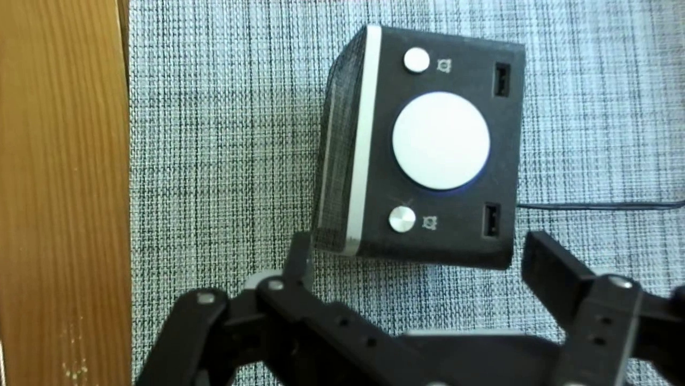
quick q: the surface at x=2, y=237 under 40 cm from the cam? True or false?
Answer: true
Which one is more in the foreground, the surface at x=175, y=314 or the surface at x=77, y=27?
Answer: the surface at x=175, y=314
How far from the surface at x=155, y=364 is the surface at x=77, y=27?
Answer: 22.0 cm
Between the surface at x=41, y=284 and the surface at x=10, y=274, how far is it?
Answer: 1.7 cm
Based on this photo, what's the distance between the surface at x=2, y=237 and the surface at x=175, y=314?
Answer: 17.7 cm
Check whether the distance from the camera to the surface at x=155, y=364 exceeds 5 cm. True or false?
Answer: true
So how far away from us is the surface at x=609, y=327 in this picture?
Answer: 8.9 cm
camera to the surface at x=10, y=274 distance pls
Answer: 20.9 cm
